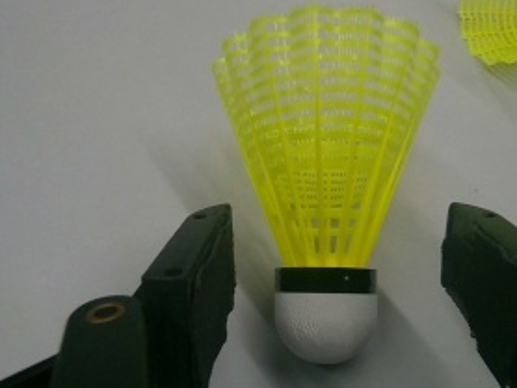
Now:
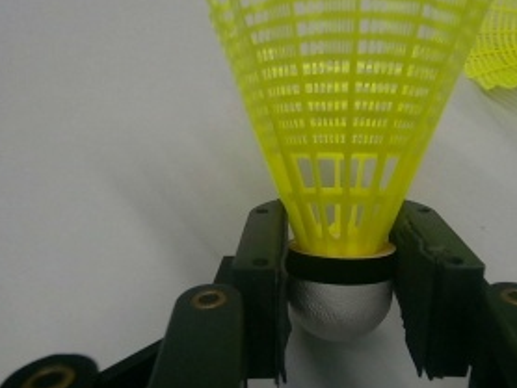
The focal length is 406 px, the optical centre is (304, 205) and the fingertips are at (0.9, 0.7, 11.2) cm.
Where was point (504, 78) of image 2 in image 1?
[506, 55]
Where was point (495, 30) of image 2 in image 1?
[501, 11]
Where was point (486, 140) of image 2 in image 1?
[485, 112]
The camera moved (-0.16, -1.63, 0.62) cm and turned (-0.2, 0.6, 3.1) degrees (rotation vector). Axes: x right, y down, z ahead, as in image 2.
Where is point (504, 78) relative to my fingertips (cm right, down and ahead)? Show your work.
Match in image 1: (506, 55)
Lens distortion: small
Corrected for the turn = (506, 55) rotated by (0.2, -0.6, -3.1) degrees = (493, 44)
Shift in y = 44 - 78 = -34 px
Pixels from centre = 44 - 205 = -161 px
Depth = (focal length * move down - pixels from centre * move ahead) / shift = (406 * (-1.63) - (-161) * 0.62) / (-34) = (-661.78 - (-99.82)) / (-34) = -561.96 / (-34) = 16.5 cm
Right of the camera = (x - centre x) * depth / focal length = (504 - 304) * 16.5 / 406 = 8.1 cm
Down from the camera = (y - centre y) * depth / focal length = (78 - 205) * 16.5 / 406 = -5.2 cm
From the fingertips = (right, down, depth) - fingertips = (8.1, -5.2, 16.5) - (0.9, 0.7, 11.2) = (7.2, -5.9, 5.3) cm
Between the fingers? no
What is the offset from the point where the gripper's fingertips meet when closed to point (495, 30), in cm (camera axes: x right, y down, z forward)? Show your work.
Match in image 1: (501, 11)
Lens distortion: small
Corrected for the turn = (501, 11) rotated by (0.2, -0.6, -3.1) degrees = (485, 0)
Shift in y = 0 - 30 = -30 px
Pixels from centre = 0 - 205 = -205 px
Depth = (focal length * move down - pixels from centre * move ahead) / shift = (406 * (-1.63) - (-205) * 0.62) / (-30) = (-661.78 - (-127.1)) / (-30) = -534.68 / (-30) = 17.8 cm
Right of the camera ~ 8.5 cm
Down from the camera ~ -7.8 cm
From the fingertips = (right, down, depth) - fingertips = (8.5, -7.8, 17.8) - (0.9, 0.7, 11.2) = (7.6, -8.5, 6.6) cm
Between the fingers? no
